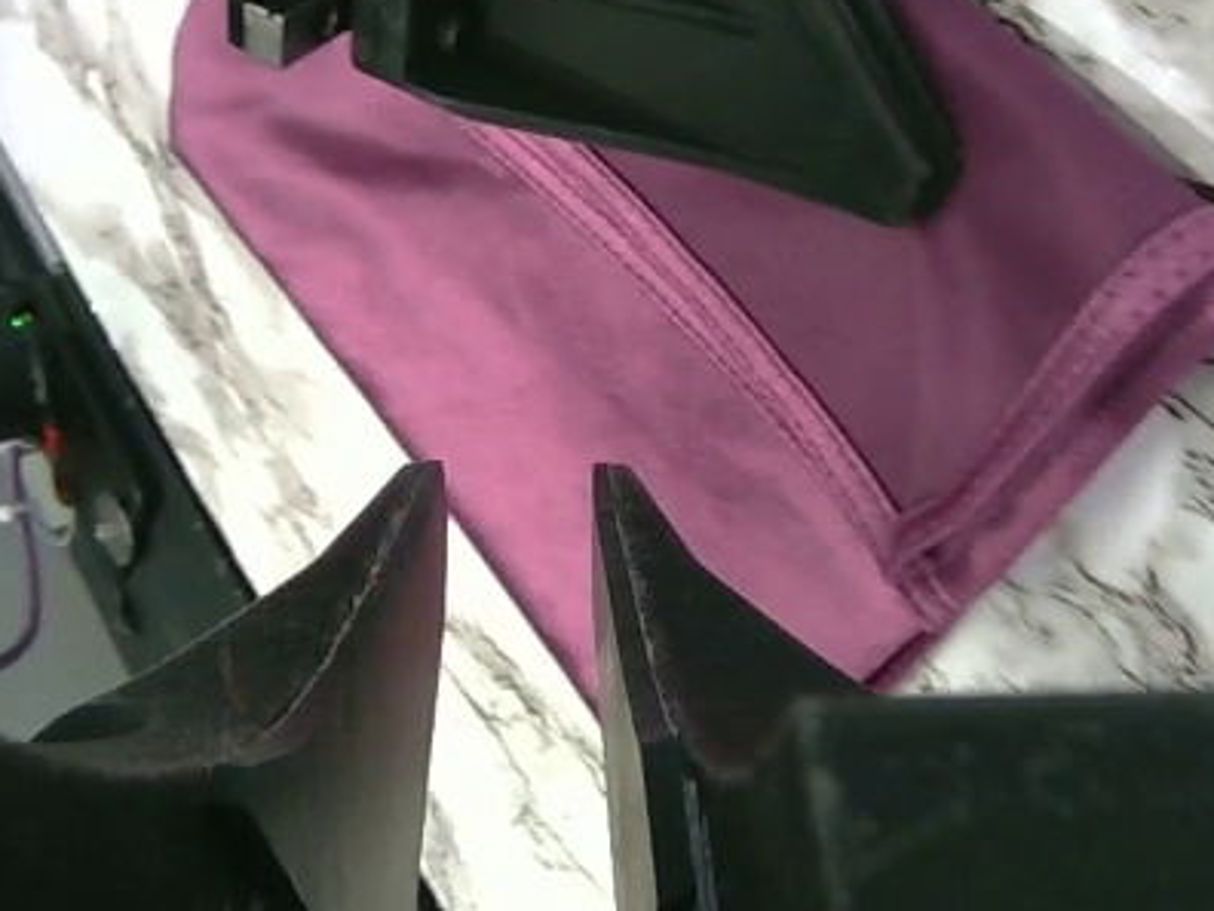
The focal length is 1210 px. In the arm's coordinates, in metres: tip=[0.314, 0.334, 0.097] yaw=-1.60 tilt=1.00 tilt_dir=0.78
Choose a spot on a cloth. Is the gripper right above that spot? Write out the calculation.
Cloth: at (859, 409)
Going straight down, the gripper lands at: (877, 370)
Gap right in the image: about -0.002 m
Gap up in the image: about -0.007 m
Image right, in the arm's axes = (cos(yaw), sin(yaw)) = (cos(-1.60), sin(-1.60)) = (-0.029, -1.000)
Image up, in the arm's axes = (-sin(yaw), cos(yaw)) = (1.000, -0.029)
Move = gap right * image right + gap up * image up = -0.002 * (-0.029, -1.000) + (-0.007) * (1.000, -0.029) = (-0.007, 0.002) m
New position = tip + move = (0.314, 0.334) + (-0.007, 0.002) = (0.307, 0.336) m
Length of the move = sqrt((-0.007)^2 + 0.002^2) = 0.007 m
Lined up (within 0.02 m)? 0.007 < 0.02, so yes
